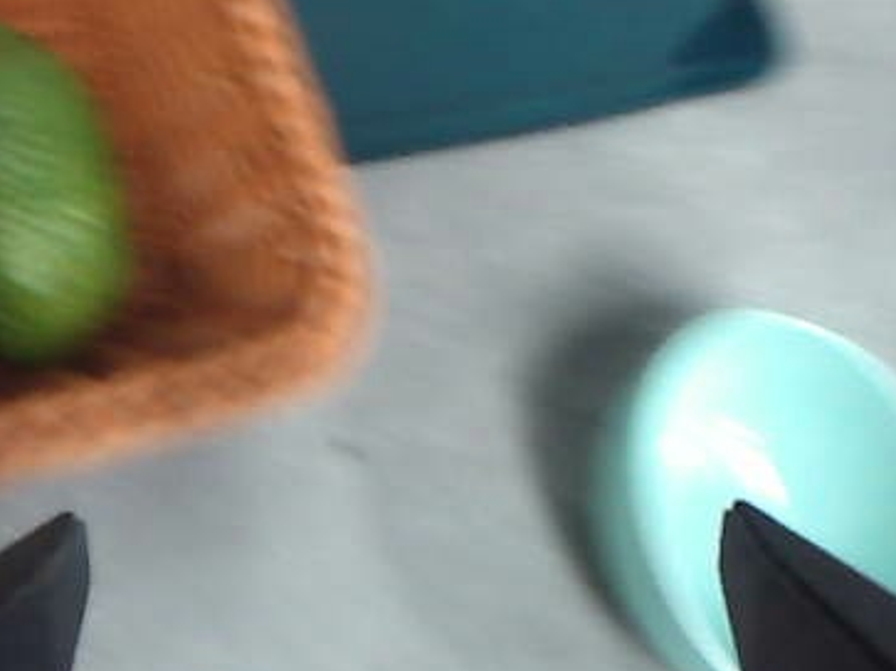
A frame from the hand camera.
If the photo were rotated a quarter turn counterclockwise, would the avocado at [1, 188] end up nearer the top or bottom?
Bottom

To push the avocado at [1, 188] off the farther of the photo's left and right edges, which side of it do I poke, right or left?
Left

To centre the wicker basket at [245, 149] in the photo, should the wicker basket at [245, 149] be slid left or right, as seen from the camera?
Right

